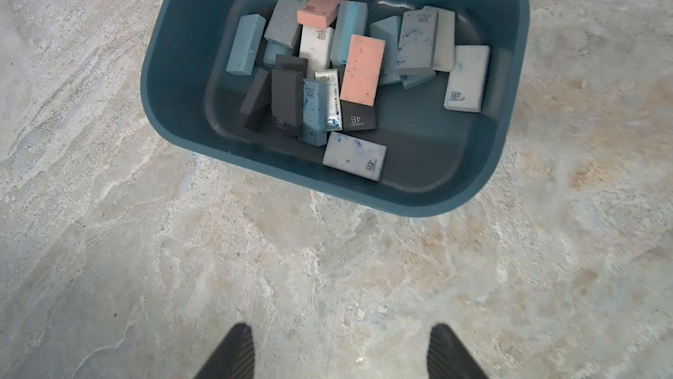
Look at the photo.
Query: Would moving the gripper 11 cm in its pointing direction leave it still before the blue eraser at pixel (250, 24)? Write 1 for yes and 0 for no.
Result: 1
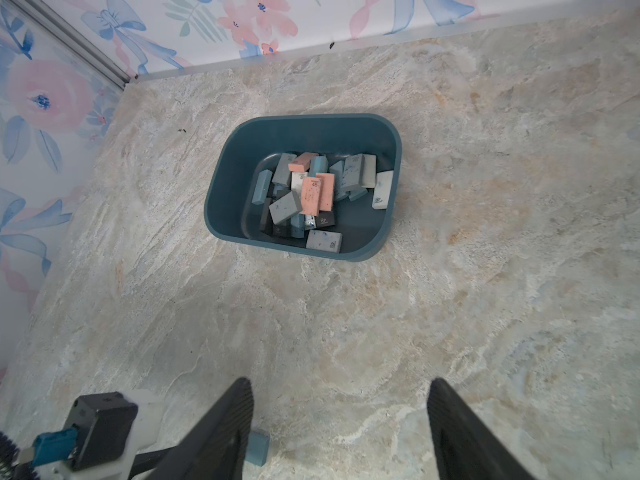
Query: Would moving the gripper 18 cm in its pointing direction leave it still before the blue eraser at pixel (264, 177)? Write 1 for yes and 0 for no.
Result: 1
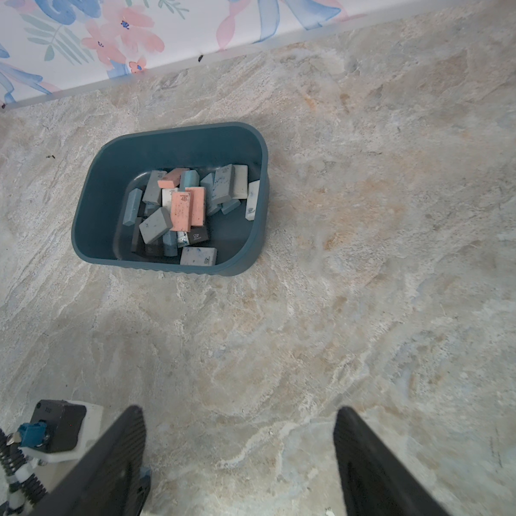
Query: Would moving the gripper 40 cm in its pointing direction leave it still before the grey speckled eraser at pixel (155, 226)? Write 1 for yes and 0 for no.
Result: 0
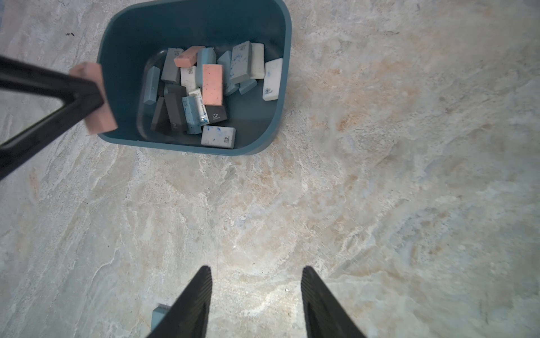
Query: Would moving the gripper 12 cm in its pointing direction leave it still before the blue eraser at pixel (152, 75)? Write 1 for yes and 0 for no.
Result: 1
